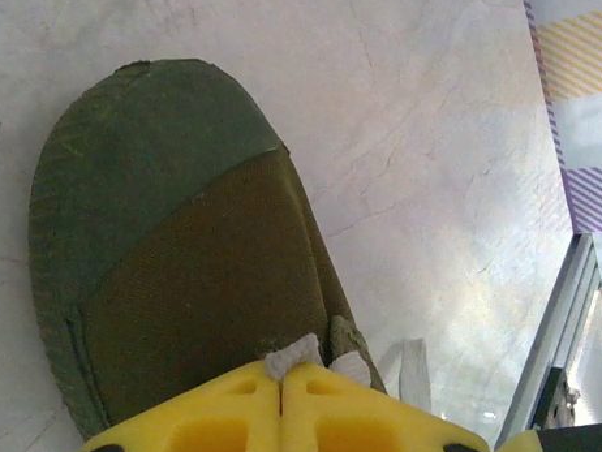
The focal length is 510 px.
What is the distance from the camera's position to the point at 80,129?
0.393 feet

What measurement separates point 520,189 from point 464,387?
19.2 centimetres

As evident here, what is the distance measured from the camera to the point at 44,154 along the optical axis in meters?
0.123

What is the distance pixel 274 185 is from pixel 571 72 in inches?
20.87

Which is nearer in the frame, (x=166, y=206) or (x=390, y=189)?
(x=166, y=206)

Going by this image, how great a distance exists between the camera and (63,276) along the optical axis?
4.73 inches

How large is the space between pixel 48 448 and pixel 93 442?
0.328 ft

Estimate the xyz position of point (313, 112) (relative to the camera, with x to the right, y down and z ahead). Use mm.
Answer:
(6, -54, 241)

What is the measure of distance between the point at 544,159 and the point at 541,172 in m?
0.015

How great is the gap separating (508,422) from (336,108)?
12.09 inches

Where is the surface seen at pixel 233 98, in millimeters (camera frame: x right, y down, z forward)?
(-20, -38, 151)

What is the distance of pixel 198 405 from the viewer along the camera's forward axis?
0.075 meters

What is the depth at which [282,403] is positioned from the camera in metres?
0.076

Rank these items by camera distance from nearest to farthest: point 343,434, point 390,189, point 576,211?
point 343,434 → point 390,189 → point 576,211

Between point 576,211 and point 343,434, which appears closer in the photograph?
point 343,434

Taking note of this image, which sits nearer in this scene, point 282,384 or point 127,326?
point 282,384

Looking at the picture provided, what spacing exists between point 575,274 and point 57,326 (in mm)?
583

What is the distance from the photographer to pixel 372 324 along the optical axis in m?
0.274

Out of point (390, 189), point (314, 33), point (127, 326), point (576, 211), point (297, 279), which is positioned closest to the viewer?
point (127, 326)

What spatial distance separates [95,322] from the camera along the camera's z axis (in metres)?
0.123

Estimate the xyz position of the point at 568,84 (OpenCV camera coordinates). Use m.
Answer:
(0.296, -0.158, 0.568)

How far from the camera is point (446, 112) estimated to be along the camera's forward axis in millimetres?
349

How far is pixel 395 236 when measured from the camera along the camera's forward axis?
0.294 meters
